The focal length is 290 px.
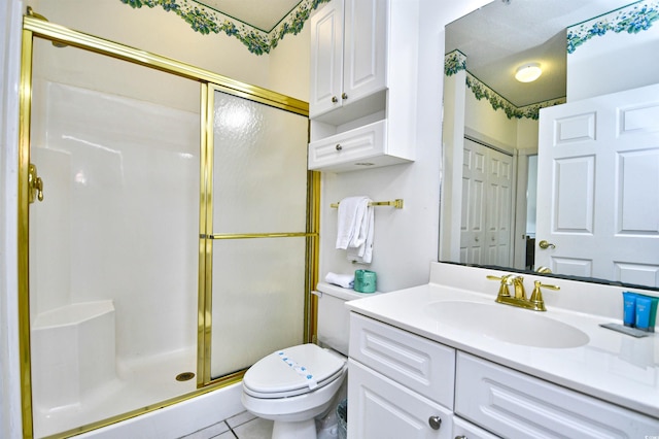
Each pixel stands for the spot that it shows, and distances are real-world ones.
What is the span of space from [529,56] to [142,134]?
7.56 ft

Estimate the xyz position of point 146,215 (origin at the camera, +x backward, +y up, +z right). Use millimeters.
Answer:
(-2080, 26, -1326)

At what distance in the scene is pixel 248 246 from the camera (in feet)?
5.57

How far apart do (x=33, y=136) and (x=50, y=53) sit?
1.56ft

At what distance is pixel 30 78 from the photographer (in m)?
1.13

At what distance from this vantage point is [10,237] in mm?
583

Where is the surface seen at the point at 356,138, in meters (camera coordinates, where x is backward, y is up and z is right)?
(-1.41, 0.40, 0.13)

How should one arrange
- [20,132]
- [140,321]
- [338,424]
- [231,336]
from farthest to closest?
[140,321]
[231,336]
[338,424]
[20,132]

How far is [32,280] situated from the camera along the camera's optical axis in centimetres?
135

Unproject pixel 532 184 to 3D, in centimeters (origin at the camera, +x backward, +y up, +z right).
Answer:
(-109, 13, 77)

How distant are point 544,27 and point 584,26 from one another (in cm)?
13

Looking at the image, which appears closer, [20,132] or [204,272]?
[20,132]

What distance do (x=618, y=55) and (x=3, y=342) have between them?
1656 mm

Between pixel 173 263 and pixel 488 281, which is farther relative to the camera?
pixel 173 263

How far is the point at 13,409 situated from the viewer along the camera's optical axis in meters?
0.56

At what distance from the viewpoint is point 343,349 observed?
5.08ft

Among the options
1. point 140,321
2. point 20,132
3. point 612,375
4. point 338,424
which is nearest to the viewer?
point 612,375

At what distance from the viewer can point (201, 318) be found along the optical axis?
1.55m

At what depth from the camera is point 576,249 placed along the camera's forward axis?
99 cm

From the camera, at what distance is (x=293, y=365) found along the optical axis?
4.40 ft

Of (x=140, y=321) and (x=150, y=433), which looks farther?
(x=140, y=321)

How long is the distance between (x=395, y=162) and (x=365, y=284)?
65 centimetres

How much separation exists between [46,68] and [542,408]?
260cm
